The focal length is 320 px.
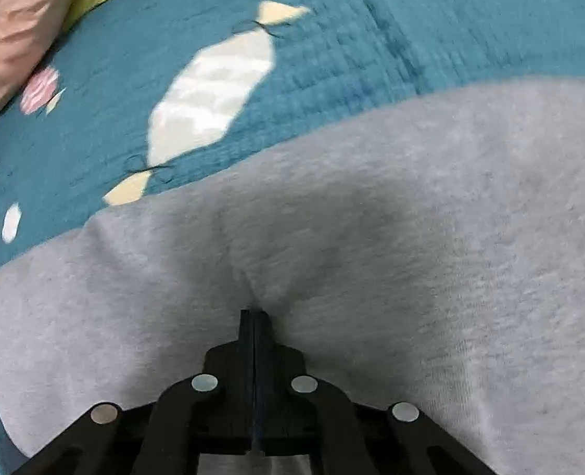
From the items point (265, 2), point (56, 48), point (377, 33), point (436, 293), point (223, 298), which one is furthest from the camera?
point (56, 48)

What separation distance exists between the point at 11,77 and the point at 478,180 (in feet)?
1.504

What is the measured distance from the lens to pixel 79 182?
19.1 cm

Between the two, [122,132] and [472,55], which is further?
[122,132]

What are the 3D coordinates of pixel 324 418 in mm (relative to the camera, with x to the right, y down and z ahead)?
(8, 41, 65)

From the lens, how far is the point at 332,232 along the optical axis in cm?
10.7

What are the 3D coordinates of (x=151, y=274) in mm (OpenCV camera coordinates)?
(-57, 15, 121)

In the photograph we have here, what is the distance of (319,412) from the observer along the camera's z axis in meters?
0.066

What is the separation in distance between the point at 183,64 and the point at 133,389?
191mm

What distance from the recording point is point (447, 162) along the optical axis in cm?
9.9

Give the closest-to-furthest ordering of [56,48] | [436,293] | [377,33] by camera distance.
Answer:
1. [436,293]
2. [377,33]
3. [56,48]

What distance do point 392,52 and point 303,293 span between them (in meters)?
0.124

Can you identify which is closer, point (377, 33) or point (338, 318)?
point (338, 318)

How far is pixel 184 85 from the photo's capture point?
176 mm

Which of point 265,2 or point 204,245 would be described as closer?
point 204,245

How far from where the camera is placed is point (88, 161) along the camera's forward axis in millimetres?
192

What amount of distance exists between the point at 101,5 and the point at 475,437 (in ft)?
1.565

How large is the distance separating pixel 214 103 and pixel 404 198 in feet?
0.392

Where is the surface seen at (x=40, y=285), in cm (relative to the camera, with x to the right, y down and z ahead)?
(-12.8, 2.5, 12.7)

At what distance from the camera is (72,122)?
8.39 inches

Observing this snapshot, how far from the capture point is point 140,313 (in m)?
0.117

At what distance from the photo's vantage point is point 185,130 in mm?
167
